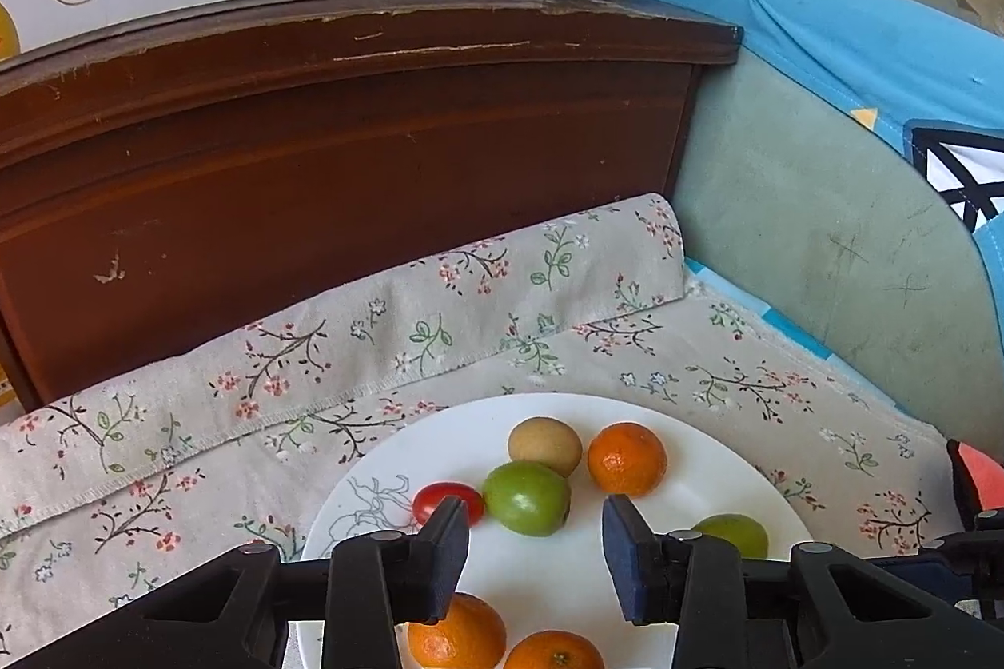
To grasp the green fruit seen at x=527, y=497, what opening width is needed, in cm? Approximately 3.4 cm
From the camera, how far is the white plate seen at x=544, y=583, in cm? Approximately 21.3 cm
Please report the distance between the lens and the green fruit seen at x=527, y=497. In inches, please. Approximately 8.6 in
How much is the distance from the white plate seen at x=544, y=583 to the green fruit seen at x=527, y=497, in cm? Approximately 3.4 cm
